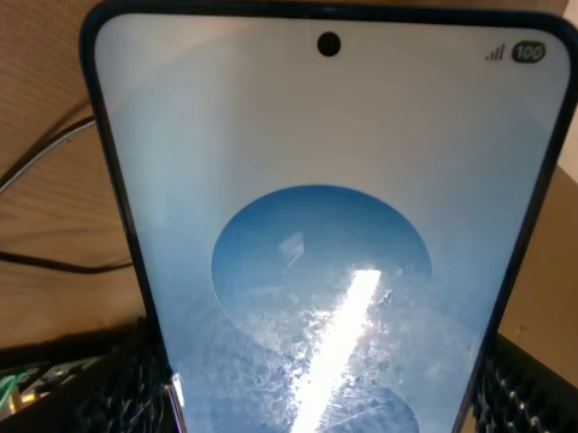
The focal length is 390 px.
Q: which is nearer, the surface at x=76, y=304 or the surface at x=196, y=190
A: the surface at x=196, y=190
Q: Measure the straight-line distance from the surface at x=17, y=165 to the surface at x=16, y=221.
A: 5.7 cm
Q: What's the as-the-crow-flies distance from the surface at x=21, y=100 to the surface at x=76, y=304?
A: 27.7 cm
